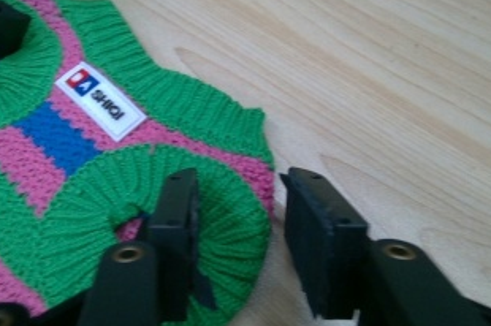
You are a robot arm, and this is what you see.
Input: Teleop here, how wide is the smooth white label so I can set the jaws?
Output: Close to 1.4 cm.
Input: How far apart are the green ribbing at (x=182, y=102) and the smooth white label at (x=84, y=84) in real space, point to point?
Output: Best guess: 3.9 cm.
Input: Estimate how far from the lens the green ribbing at (x=182, y=102) is.
Output: Approximately 12.7 cm.
Input: What distance separates the smooth white label from the camera?
Output: It's roughly 13.0 cm from the lens.
